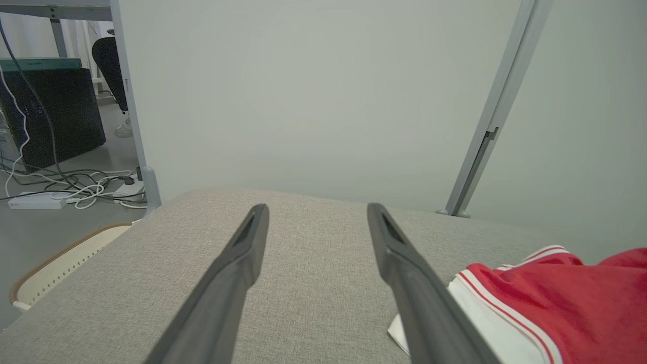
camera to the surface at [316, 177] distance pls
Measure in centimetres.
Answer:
76.3 centimetres
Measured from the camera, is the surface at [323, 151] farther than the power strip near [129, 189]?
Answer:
no
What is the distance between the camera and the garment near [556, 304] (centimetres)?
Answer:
21.9 centimetres
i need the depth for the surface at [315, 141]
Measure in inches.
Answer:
28.1 inches
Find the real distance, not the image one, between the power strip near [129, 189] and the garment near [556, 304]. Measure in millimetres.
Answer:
1414 millimetres
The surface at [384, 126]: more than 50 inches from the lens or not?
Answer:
no
